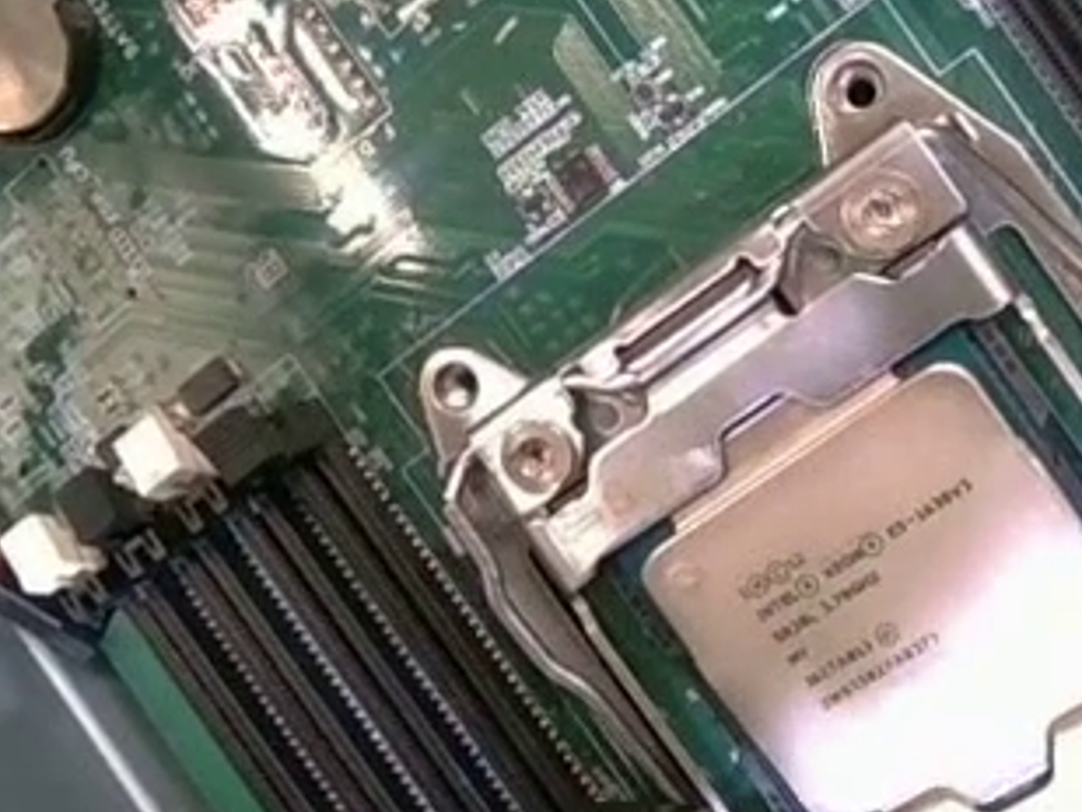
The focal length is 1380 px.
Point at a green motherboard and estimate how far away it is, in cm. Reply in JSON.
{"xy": [306, 78], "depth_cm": 16.3}
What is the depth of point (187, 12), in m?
0.165
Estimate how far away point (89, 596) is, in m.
0.167
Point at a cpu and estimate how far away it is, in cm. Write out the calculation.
Position in the image: (912, 589)
Edge pixels: (793, 453), (1024, 786)
Span in pixels = √((1024 - 793)² + (786 - 453)²) = 405 px
Physical span ≈ 4.4 cm
Depth = focal length · physical span / span in pixels = 1380 · 4.4 / 405 = 15.0 cm
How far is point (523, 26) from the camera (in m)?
0.155
